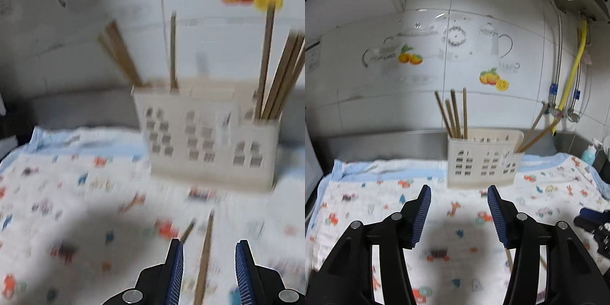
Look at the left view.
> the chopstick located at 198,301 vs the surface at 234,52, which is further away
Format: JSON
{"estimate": "surface at 234,52"}
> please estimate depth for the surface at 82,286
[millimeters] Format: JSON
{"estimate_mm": 261}
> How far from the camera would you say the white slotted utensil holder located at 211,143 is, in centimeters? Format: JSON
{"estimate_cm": 32.9}
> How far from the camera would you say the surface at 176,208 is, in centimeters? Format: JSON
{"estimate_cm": 34.5}
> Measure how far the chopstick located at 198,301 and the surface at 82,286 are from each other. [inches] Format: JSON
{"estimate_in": 5.2}
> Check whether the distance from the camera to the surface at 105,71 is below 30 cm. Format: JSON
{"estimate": false}
